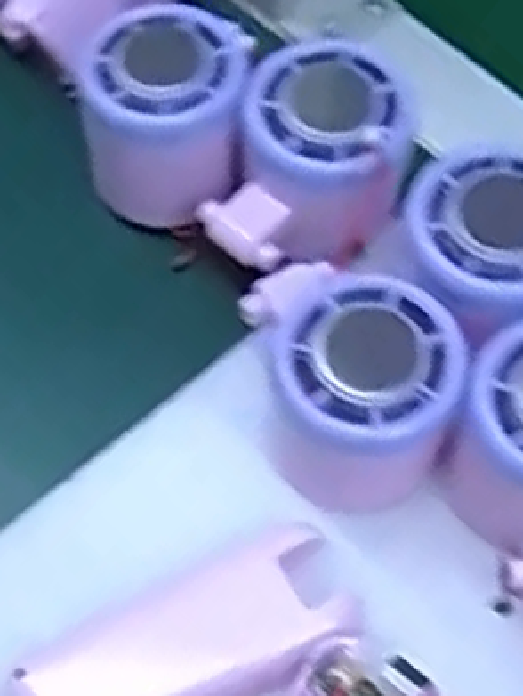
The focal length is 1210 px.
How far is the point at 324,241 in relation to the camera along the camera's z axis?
0.411m

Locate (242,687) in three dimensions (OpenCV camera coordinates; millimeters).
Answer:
(-5, 100, 348)

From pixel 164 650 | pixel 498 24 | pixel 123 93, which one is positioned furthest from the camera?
pixel 498 24

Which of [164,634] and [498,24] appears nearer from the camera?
[164,634]

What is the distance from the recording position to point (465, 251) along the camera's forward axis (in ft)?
1.219

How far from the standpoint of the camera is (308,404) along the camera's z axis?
0.341 meters

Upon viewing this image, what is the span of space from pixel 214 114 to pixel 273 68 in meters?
0.025

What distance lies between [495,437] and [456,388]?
0.69 inches

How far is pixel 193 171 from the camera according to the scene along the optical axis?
42.1 centimetres

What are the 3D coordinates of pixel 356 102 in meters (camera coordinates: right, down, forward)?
(0.030, -0.079, 0.409)

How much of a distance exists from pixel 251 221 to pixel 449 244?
7.0cm

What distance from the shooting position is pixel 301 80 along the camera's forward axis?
0.410m

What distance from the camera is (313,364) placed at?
1.151 ft

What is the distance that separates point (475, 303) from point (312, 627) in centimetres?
10.7

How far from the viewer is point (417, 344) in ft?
1.166

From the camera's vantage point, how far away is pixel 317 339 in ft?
1.168

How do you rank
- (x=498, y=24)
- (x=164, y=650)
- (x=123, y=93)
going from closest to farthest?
(x=164, y=650) < (x=123, y=93) < (x=498, y=24)

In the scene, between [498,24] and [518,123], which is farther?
[498,24]

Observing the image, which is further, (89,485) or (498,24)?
(498,24)

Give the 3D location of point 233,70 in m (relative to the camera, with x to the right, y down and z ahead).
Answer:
(-0.010, -0.090, 0.408)

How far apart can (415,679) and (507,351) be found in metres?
0.097

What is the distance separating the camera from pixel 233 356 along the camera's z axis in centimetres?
40.4

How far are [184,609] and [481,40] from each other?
0.373 m
